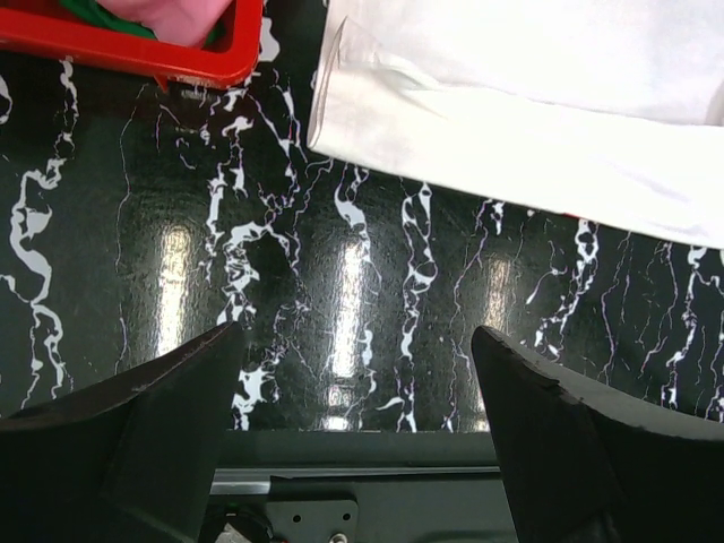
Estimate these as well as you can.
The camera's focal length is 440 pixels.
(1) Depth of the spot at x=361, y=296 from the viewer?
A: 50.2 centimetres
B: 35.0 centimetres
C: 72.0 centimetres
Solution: B
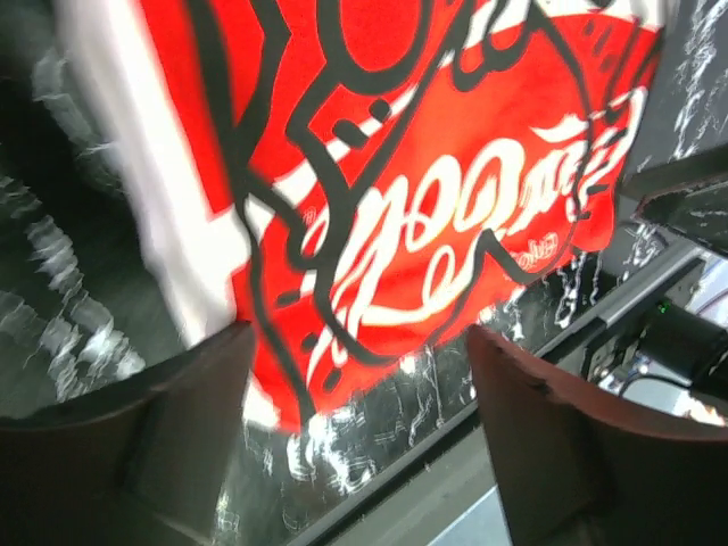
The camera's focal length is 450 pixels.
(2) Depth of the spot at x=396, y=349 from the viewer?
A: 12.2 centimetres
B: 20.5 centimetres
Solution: B
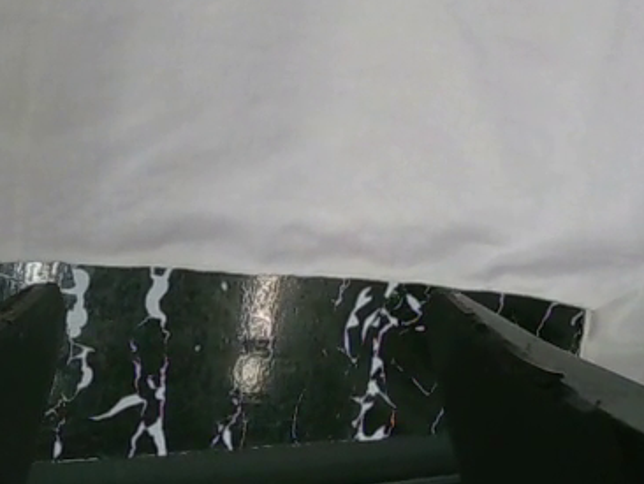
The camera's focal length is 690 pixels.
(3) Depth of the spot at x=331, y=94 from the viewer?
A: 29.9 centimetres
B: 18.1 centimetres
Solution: A
